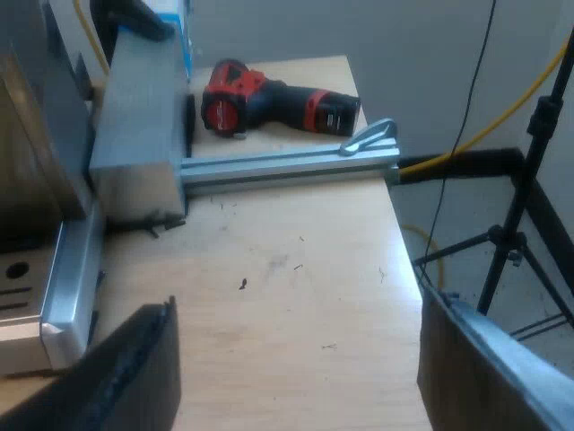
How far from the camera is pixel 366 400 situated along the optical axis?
43.9 centimetres

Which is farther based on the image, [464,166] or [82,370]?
[464,166]

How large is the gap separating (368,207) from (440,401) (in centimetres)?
48.9

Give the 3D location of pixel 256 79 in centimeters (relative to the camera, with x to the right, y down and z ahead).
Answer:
(-5.0, -19.0, 71.5)

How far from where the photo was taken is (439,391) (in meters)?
0.113

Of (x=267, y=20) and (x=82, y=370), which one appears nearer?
(x=82, y=370)

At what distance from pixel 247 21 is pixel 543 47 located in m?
0.764

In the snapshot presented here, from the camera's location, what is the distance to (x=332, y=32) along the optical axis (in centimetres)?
135.6

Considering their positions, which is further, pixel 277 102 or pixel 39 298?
pixel 277 102

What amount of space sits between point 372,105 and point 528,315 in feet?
2.258

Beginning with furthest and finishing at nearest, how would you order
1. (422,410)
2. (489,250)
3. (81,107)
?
(489,250) > (81,107) > (422,410)

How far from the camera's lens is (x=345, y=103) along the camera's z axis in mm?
666

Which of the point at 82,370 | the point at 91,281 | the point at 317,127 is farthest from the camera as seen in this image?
the point at 317,127

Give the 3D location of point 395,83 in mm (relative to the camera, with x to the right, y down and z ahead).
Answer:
(269, -378, 1469)

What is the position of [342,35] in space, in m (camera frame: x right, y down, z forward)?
(0.116, -0.469, 1.361)

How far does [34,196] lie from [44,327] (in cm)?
13.4

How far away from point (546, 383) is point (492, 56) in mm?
1507

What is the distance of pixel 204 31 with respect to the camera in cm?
132.3

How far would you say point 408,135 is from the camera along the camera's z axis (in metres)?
1.594

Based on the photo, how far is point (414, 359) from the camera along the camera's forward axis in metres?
0.461

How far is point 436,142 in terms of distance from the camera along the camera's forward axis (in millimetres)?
1623

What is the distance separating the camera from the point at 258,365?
466 mm

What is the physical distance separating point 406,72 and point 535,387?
4.773 feet
